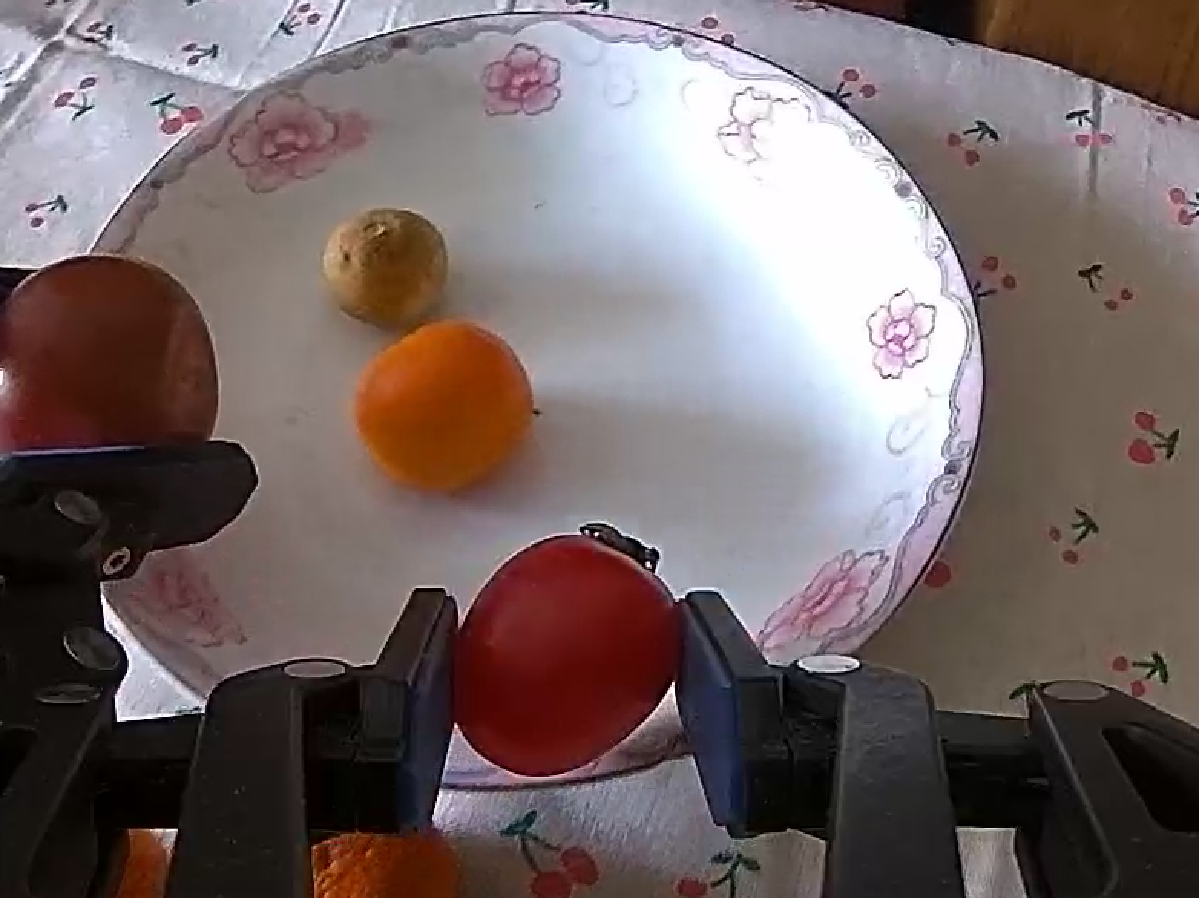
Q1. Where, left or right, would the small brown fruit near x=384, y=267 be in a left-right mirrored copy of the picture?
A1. Right

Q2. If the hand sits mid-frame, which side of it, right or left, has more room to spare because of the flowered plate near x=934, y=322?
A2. Left

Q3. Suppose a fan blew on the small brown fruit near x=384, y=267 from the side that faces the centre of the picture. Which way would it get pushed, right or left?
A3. Left

